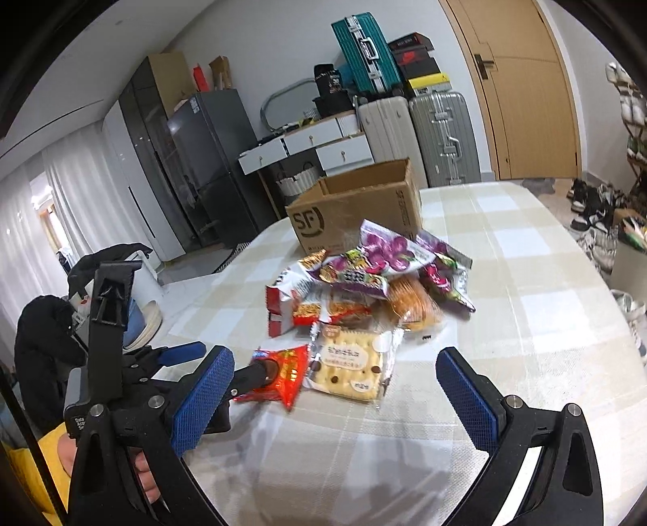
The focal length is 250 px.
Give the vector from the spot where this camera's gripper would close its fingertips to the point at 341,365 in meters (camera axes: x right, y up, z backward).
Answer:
(0.006, -0.040, -0.082)

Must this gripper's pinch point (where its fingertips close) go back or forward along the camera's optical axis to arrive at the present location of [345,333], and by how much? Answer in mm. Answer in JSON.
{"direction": "forward", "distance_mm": 99}

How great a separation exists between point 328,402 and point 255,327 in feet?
0.579

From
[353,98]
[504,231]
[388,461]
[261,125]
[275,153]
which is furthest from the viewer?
[261,125]

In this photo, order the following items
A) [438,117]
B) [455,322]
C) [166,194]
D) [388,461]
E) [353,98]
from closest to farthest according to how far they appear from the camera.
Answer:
1. [388,461]
2. [455,322]
3. [438,117]
4. [353,98]
5. [166,194]

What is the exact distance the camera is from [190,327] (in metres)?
0.407

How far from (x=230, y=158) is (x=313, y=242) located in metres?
2.029

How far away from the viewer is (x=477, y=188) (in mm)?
486

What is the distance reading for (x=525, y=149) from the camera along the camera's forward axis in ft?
5.116

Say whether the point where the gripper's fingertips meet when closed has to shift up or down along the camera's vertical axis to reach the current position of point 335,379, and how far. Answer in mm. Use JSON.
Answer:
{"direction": "down", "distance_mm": 52}

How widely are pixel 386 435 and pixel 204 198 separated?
2650 mm

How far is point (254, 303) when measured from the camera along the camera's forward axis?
1.296 ft

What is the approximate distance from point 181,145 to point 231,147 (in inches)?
23.06

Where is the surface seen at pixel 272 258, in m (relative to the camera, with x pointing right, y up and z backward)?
(-0.135, 0.047, -0.529)

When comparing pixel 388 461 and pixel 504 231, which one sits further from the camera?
pixel 504 231

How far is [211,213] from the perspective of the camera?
2302 millimetres

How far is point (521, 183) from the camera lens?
1641 millimetres

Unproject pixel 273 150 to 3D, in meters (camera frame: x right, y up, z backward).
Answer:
(-0.469, 1.000, -1.683)

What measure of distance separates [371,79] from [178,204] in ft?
8.062

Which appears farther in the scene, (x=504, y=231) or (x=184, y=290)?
(x=184, y=290)

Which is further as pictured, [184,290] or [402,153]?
[402,153]

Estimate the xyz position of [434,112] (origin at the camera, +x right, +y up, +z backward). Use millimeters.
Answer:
(638, 1065, -1212)

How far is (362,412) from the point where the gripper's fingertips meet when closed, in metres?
0.099

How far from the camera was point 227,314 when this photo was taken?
1.301 feet

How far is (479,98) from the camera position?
144.7cm

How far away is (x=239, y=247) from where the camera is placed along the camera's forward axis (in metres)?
2.385

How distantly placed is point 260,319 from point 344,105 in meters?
1.686
